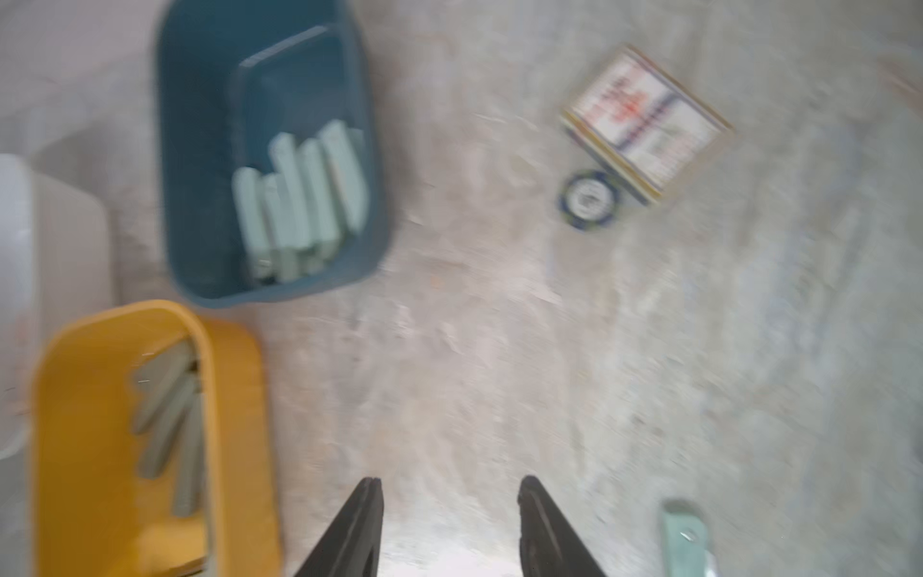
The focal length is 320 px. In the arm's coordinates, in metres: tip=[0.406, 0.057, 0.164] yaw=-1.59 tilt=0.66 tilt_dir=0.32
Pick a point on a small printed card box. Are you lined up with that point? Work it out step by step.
Small printed card box: pixel (644, 125)
Spot straight below the gripper: (501, 409)
Gap right in the picture ≈ 0.102 m
Gap up in the picture ≈ 0.180 m
Picture right, in the arm's axes = (cos(yaw), sin(yaw)) = (cos(-1.59), sin(-1.59)) = (-0.019, -1.000)
Picture up, in the arm's axes = (-sin(yaw), cos(yaw)) = (1.000, -0.019)
Move = gap right × picture right + gap up × picture up = 0.102 × (-0.019, -1.000) + 0.180 × (1.000, -0.019) = (0.178, -0.105) m
New position = tip + move = (0.406, 0.057) + (0.178, -0.105) = (0.584, -0.048) m
Distance to move = √(0.178² + (-0.105)²) = 0.207 m
Lined up (within 0.02 m)? 0.207 ≥ 0.02, so no
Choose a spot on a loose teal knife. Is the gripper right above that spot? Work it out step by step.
Loose teal knife: pixel (685, 533)
Spot straight below the gripper: (501, 409)
Gap right in the picture ≈ 0.113 m
Gap up in the picture ≈ -0.065 m
Picture right, in the arm's axes = (cos(yaw), sin(yaw)) = (cos(-1.59), sin(-1.59)) = (-0.019, -1.000)
Picture up, in the arm's axes = (-sin(yaw), cos(yaw)) = (1.000, -0.019)
Move = gap right × picture right + gap up × picture up = 0.113 × (-0.019, -1.000) + (-0.065) × (1.000, -0.019) = (-0.067, -0.112) m
New position = tip + move = (0.406, 0.057) + (-0.067, -0.112) = (0.339, -0.055) m
Distance to move = √((-0.067)² + (-0.112)²) = 0.131 m
Lined up (within 0.02 m)? 0.131 ≥ 0.02, so no
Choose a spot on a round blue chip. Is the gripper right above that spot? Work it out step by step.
Round blue chip: pixel (586, 200)
Spot straight below the gripper: (501, 409)
Gap right in the picture ≈ 0.065 m
Gap up in the picture ≈ 0.140 m
Picture right, in the arm's axes = (cos(yaw), sin(yaw)) = (cos(-1.59), sin(-1.59)) = (-0.019, -1.000)
Picture up, in the arm's axes = (-sin(yaw), cos(yaw)) = (1.000, -0.019)
Move = gap right × picture right + gap up × picture up = 0.065 × (-0.019, -1.000) + 0.140 × (1.000, -0.019) = (0.139, -0.068) m
New position = tip + move = (0.406, 0.057) + (0.139, -0.068) = (0.545, -0.011) m
Distance to move = √(0.139² + (-0.068)²) = 0.155 m
Lined up (within 0.02 m)? 0.155 ≥ 0.02, so no
